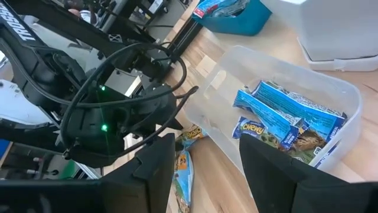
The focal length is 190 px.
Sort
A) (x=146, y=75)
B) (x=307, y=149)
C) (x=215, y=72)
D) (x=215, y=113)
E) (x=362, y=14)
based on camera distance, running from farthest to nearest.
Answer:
(x=146, y=75)
(x=215, y=113)
(x=215, y=72)
(x=307, y=149)
(x=362, y=14)

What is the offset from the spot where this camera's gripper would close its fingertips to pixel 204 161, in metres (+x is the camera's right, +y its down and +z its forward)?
(0.017, 0.080, 0.243)

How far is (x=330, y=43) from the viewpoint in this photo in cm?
22.0

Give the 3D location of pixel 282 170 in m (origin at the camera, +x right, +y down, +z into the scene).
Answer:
(0.032, 0.022, 0.065)

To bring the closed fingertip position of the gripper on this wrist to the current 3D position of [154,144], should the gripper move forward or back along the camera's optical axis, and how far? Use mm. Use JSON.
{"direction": "back", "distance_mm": 21}

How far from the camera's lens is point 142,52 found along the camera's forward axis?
1.788 feet

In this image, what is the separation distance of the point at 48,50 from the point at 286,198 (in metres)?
0.33

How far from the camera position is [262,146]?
86mm

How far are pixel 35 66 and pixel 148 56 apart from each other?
1.084 ft

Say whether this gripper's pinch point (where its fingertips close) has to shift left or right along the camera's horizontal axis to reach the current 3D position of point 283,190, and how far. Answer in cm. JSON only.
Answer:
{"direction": "right", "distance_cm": 2.2}

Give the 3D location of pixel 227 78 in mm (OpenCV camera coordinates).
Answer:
(79, -60, 398)

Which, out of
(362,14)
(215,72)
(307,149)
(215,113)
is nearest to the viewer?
(362,14)

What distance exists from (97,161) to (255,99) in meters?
0.24

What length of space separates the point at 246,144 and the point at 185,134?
31.2cm

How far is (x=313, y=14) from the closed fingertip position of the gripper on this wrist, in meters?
0.17

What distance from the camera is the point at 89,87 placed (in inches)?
10.13

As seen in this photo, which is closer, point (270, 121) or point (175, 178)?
point (270, 121)

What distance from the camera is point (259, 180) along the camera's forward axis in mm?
82

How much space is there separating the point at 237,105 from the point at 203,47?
25.2 centimetres

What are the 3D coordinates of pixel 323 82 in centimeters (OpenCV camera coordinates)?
(13.9, -2.6, 19.6)

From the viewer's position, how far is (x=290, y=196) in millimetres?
61

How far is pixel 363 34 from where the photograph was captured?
0.649 feet

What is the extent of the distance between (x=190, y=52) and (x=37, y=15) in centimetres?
35.0

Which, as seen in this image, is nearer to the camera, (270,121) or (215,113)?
(270,121)

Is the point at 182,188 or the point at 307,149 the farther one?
the point at 182,188

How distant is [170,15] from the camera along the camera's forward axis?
2.99 m

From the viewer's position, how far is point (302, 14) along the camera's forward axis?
185 mm
